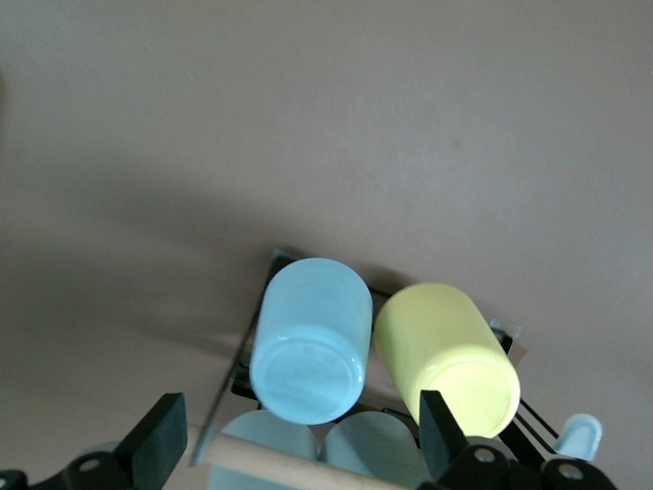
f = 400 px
measured depth of the yellow cup at (450, 351) = 7.8 in
closer one (the spot at pixel (240, 385), the light blue cup at (310, 351)) = the light blue cup at (310, 351)
distance from camera to the spot at pixel (464, 473) = 3.8 in
the spot at pixel (315, 276) distance to camera = 9.7 in
the spot at pixel (42, 197) depth value = 12.9 in
the spot at pixel (33, 333) depth estimate = 13.7 in
